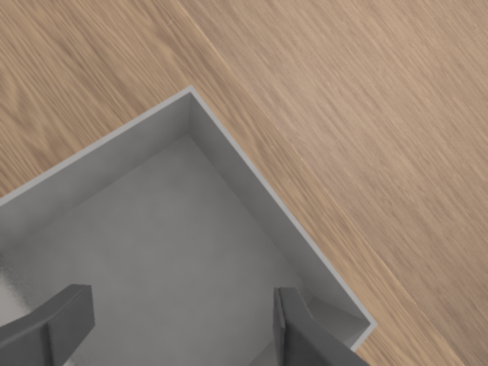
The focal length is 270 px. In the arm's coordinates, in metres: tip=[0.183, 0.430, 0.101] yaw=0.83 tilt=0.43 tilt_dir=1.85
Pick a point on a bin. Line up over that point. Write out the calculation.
Bin: at (168, 247)
Going straight down, the gripper lands at: (182, 260)
Offset right in the picture ≈ -0.014 m
Offset up in the picture ≈ 0.012 m
Picture right, in the arm's axes = (cos(yaw), sin(yaw)) = (cos(0.83), sin(0.83)) = (0.675, 0.738)
Picture up, in the arm's axes = (-sin(yaw), cos(yaw)) = (-0.738, 0.675)
Move = offset right · picture right + offset up · picture up = -0.014 · (0.675, 0.738) + 0.012 · (-0.738, 0.675) = (-0.018, -0.002) m
New position = tip + move = (0.183, 0.430) + (-0.018, -0.002) = (0.165, 0.428) m
Distance to move = √((-0.018)² + (-0.002)²) = 0.018 m
Lined up before moving (within 0.02 m)? 0.018 < 0.02, so yes
